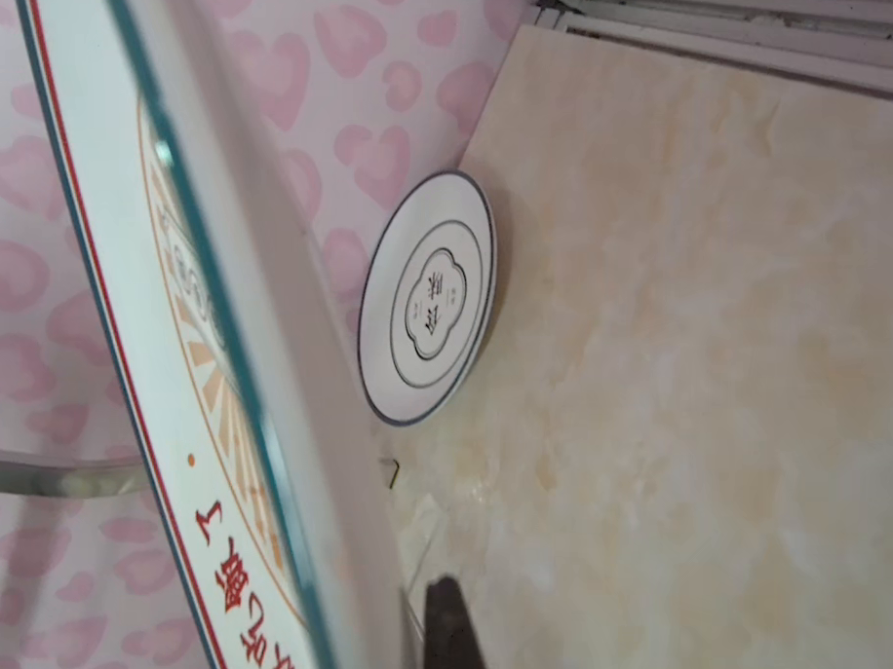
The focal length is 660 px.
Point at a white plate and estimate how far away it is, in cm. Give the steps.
Location: (435, 254)
Opposite edges: (396, 424), (459, 171)
Apparent size = sqrt((459 - 396)^2 + (424 - 171)^2) = 261 px
Actual size: about 19.8 cm
Distance from the camera = focal length * actual size / apparent size = 660 * 19.8 / 261 = 50.1 cm
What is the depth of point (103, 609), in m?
0.670
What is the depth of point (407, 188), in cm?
61.1
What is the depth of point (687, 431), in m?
0.320
